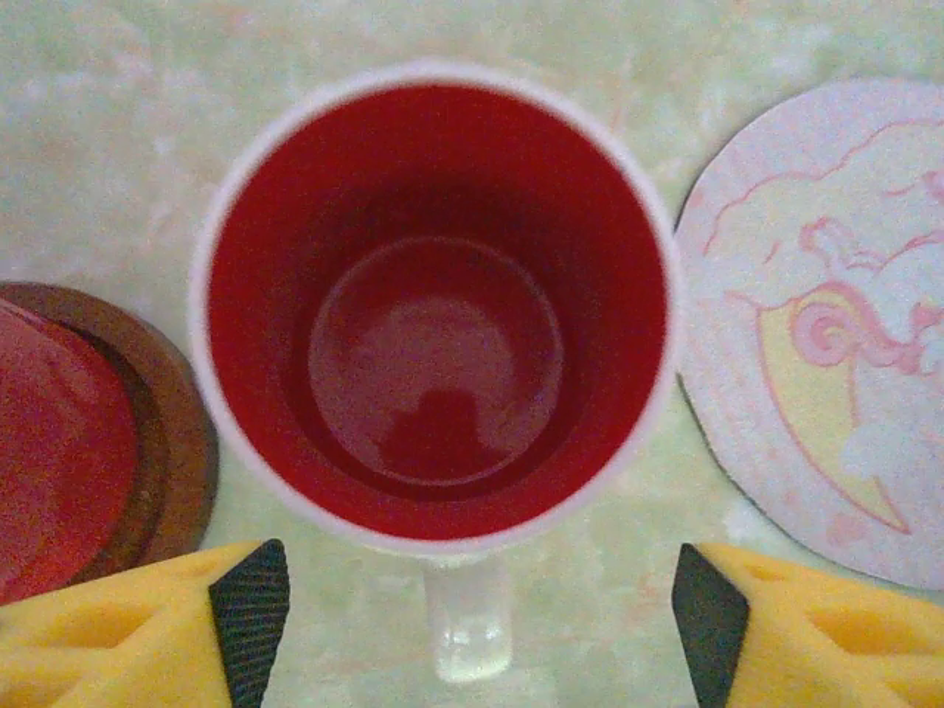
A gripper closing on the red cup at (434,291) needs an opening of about 3.2 inches.
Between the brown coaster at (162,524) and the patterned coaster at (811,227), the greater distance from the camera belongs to the patterned coaster.
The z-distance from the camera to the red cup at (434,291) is 7.0 inches.
